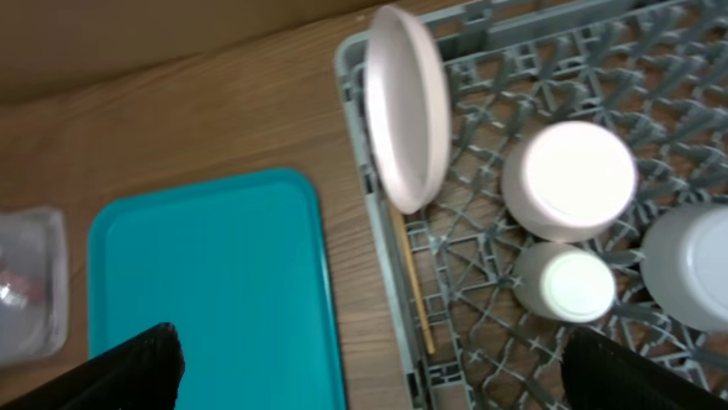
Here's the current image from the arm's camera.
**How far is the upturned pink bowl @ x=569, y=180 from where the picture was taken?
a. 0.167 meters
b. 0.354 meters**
b

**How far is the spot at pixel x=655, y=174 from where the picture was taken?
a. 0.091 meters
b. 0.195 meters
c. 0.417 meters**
c

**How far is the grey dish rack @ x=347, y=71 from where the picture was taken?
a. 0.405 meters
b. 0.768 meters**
a

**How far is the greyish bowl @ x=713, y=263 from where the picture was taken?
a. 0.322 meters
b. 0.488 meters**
a

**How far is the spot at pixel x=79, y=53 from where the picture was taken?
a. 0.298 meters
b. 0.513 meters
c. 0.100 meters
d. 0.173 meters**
b

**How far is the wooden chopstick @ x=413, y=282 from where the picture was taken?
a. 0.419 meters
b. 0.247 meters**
a

